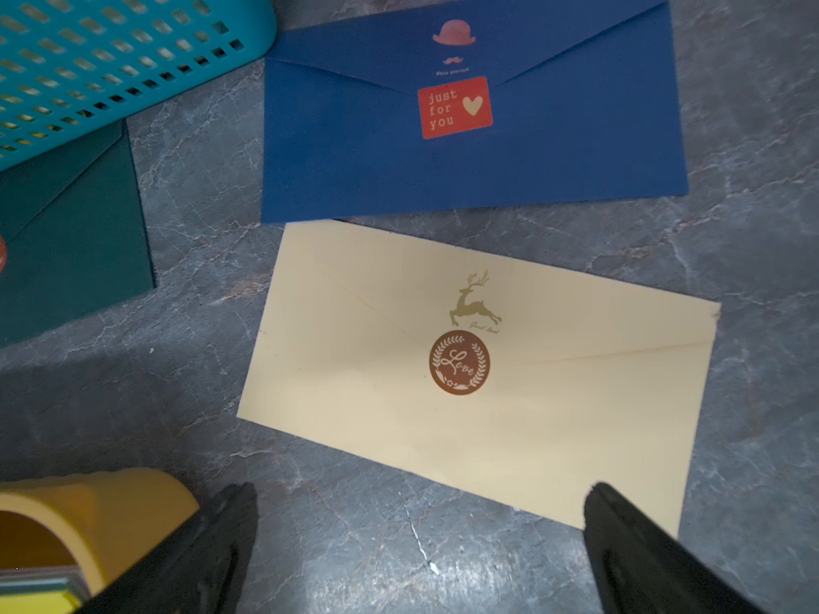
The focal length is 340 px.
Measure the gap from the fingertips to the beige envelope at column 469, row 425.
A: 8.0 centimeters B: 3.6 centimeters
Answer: A
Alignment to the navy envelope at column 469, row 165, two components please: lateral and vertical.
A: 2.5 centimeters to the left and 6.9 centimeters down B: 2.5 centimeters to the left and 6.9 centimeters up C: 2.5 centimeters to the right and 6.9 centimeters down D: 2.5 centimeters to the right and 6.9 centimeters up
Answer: D
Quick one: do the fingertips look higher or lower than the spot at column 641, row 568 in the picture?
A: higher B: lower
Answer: A
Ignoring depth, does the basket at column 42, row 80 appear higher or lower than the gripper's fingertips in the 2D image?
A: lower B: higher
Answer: B
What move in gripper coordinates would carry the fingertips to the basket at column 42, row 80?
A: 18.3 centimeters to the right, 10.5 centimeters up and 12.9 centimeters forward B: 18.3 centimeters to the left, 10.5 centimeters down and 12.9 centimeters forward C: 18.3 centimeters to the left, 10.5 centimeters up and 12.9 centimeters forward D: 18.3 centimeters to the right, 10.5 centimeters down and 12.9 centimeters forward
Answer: C
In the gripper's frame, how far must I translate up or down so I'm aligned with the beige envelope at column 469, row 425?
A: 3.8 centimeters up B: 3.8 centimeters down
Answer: B
